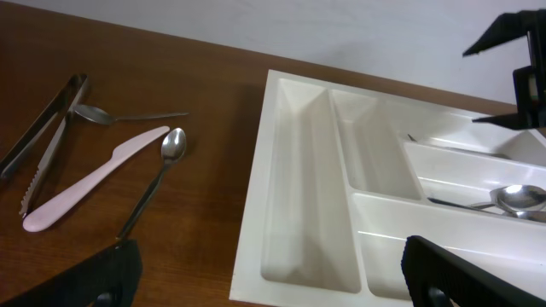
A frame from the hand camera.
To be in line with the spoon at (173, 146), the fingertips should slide 4.4 inches left.
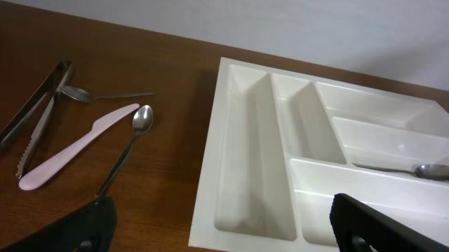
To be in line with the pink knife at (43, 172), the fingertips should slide 7.4 inches left.
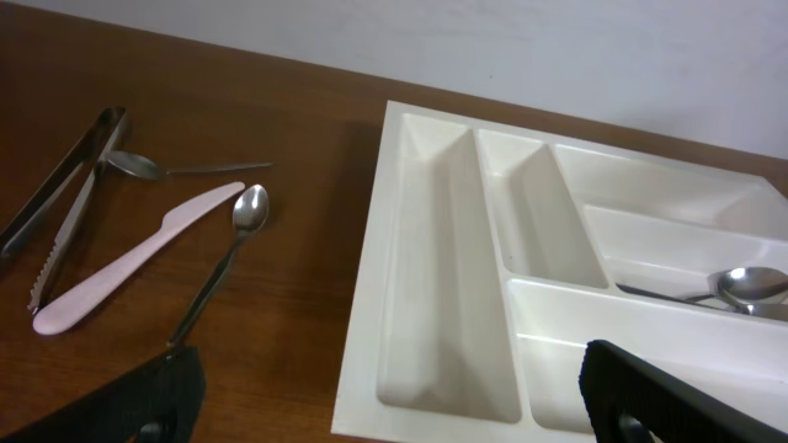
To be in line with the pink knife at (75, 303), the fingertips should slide 7.4 inches left.
